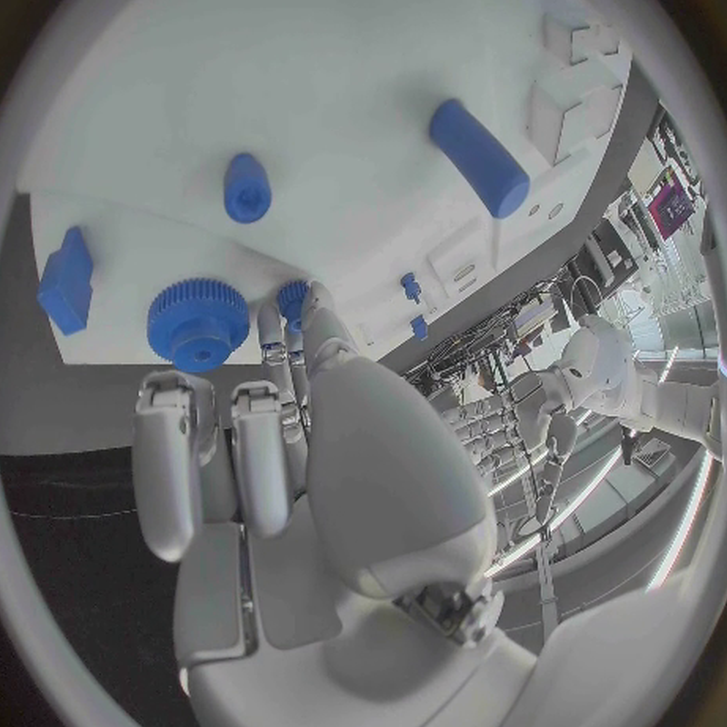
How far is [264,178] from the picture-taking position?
0.044 metres

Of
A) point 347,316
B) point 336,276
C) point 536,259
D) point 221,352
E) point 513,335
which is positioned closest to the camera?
point 221,352

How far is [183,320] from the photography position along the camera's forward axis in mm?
84

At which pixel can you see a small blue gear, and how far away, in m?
(294, 297), 0.122 m

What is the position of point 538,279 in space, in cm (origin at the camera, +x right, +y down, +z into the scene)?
(47.7, -18.1, 44.7)

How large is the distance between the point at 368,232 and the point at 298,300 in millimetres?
52

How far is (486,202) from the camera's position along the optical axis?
2.12 inches

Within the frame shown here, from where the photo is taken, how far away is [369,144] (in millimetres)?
59

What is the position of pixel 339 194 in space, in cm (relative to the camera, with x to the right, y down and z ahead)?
(-0.9, -5.3, 7.3)

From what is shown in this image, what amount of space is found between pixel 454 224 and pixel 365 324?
0.119m

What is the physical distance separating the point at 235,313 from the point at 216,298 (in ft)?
0.048

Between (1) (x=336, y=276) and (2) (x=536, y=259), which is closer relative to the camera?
(1) (x=336, y=276)

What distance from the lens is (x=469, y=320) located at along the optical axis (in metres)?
0.475

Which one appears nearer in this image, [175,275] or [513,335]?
[175,275]

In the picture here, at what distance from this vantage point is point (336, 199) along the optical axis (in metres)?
0.075

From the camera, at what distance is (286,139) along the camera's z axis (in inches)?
1.85

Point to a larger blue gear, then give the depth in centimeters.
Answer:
[199, 322], 8.9 centimeters

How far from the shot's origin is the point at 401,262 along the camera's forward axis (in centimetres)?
15.7

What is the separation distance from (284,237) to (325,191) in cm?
2.3
